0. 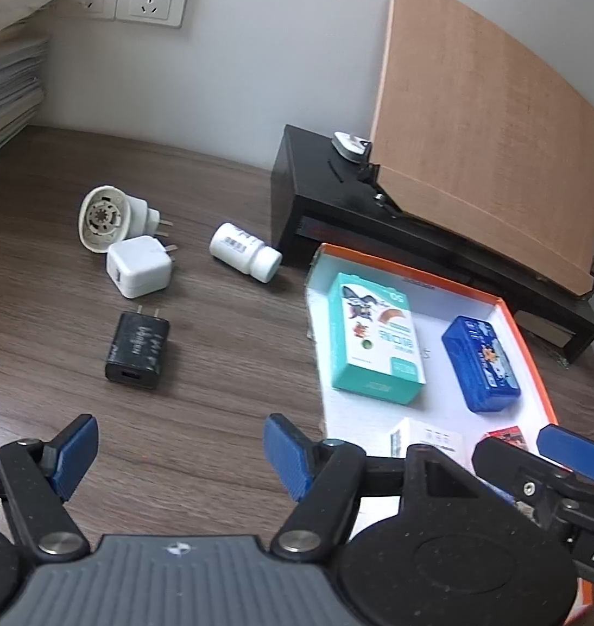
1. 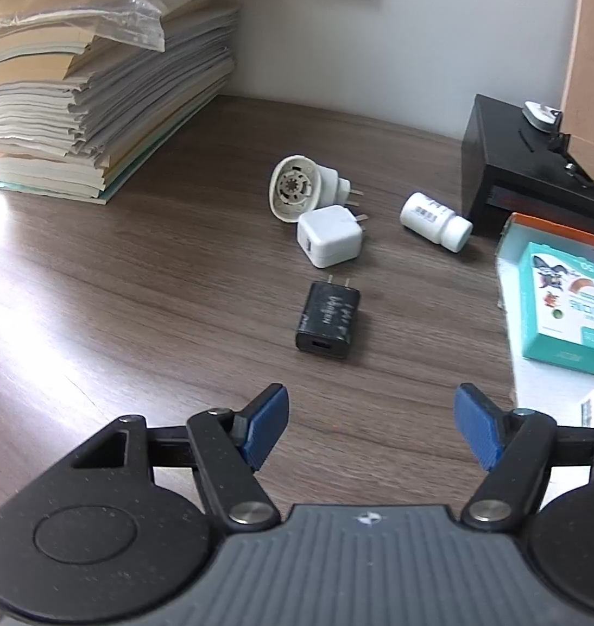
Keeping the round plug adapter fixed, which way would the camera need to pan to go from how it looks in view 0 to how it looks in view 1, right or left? left
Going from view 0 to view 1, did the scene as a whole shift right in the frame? yes
